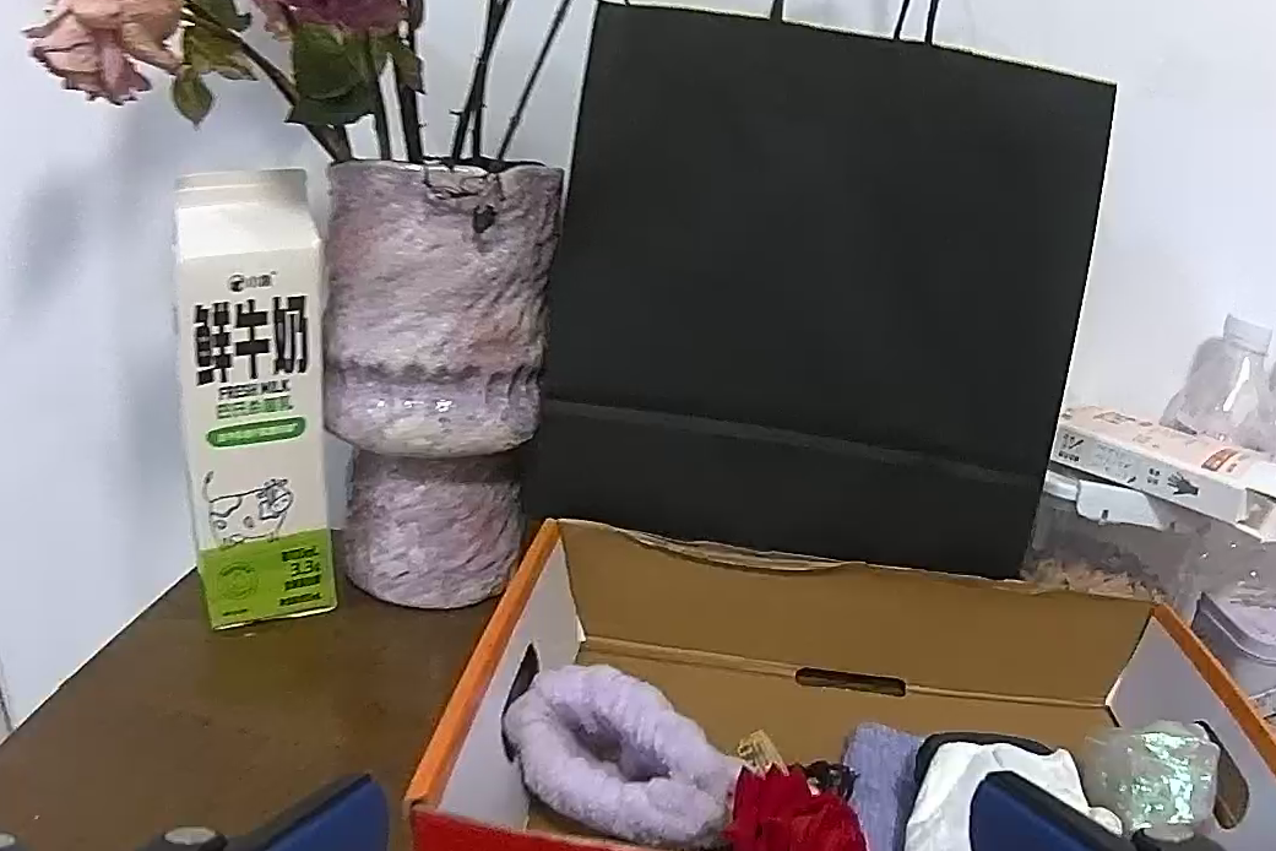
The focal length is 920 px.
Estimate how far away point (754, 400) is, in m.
0.43
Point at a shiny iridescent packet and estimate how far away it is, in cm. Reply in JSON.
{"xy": [1155, 774], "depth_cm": 32.7}
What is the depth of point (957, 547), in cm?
44.3
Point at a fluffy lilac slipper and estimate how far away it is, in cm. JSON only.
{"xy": [611, 767], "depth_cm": 31.7}
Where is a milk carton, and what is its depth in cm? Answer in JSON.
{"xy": [255, 399], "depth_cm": 40.3}
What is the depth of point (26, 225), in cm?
52.4
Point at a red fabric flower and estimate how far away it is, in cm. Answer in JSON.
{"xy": [793, 820], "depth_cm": 28.5}
